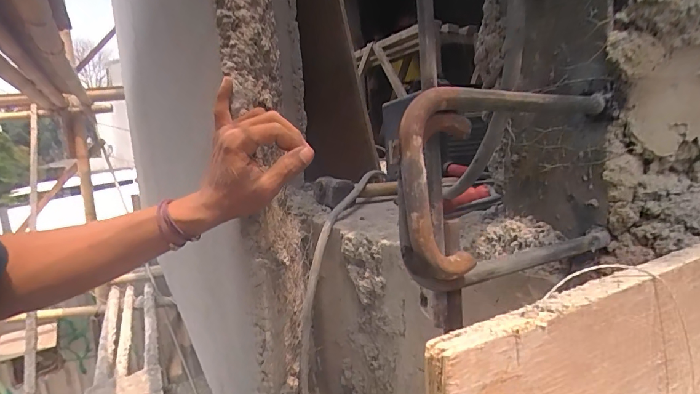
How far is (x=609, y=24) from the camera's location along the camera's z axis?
0.778ft

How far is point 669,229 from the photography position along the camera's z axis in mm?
231

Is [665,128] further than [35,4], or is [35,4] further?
[35,4]

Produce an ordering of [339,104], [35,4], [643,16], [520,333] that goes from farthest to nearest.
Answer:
[35,4]
[339,104]
[643,16]
[520,333]

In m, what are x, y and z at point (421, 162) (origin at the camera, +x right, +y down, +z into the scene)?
(0.028, -0.014, 0.157)

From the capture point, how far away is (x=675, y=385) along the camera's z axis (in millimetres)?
175

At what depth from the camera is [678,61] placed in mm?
238

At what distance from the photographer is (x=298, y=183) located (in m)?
0.794

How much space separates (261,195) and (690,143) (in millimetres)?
322

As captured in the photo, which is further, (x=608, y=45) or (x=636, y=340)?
(x=608, y=45)

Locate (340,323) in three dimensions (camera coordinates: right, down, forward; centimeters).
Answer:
(-1.3, 16.8, 52.4)

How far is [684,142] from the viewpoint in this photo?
0.247m

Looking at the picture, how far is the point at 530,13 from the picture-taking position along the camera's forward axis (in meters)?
0.260

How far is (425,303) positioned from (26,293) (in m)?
0.364

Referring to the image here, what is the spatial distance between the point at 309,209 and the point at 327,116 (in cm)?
69.0

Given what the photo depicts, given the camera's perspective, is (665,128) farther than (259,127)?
No

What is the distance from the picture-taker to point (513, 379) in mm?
124

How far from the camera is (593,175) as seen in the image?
25.1 centimetres

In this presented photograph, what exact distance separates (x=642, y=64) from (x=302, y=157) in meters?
0.267

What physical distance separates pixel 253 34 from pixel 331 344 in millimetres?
416

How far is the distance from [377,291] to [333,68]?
763 millimetres

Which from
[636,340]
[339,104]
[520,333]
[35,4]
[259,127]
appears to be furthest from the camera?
[35,4]

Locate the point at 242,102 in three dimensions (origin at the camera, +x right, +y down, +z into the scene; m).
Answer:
(-0.116, -0.101, 0.424)
